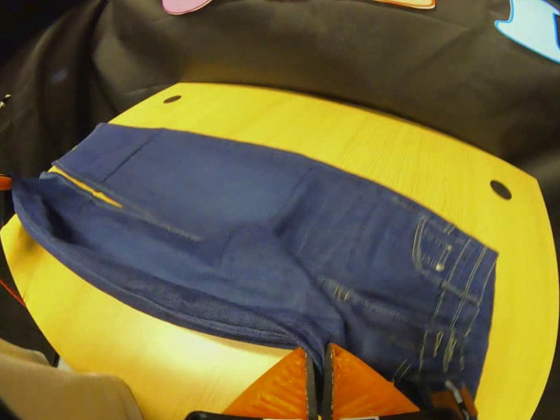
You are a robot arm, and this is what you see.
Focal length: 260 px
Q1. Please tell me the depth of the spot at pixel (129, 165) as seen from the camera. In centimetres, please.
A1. The camera is 40.4 cm from the spot at pixel (129, 165).

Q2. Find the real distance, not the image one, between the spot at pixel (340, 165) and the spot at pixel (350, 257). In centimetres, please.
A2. They're about 17.1 cm apart.

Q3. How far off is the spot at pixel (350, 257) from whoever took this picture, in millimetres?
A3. Around 261 mm.

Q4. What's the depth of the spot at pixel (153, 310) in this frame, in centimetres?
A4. 22.6 cm or so.

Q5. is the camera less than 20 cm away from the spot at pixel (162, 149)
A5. nope

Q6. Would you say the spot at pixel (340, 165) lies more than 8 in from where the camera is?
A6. yep

